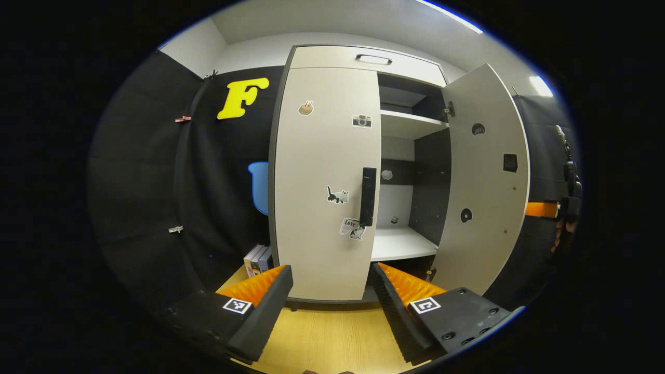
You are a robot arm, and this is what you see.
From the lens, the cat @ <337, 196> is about 39.4 cm away.
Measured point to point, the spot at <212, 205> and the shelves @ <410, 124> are 103.8 cm apart.
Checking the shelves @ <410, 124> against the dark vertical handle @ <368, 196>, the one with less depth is the dark vertical handle.
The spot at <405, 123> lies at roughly 46.3 cm from the camera.
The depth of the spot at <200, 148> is 71.8 cm.
